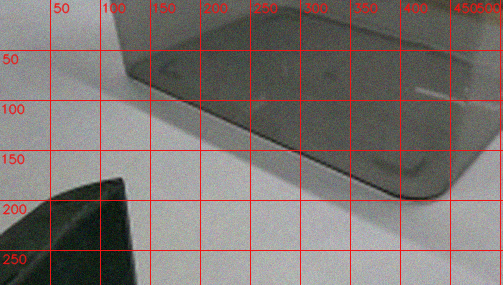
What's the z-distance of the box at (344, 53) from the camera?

Roughly 0.231 metres.

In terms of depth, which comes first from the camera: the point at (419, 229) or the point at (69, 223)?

The point at (69, 223).

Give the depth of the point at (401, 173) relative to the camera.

Roughly 0.243 metres.

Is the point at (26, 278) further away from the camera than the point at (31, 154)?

No.

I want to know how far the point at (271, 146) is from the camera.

Roughly 0.291 metres.

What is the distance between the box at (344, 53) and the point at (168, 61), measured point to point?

Roughly 0.124 metres.

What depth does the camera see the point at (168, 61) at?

Roughly 0.321 metres.

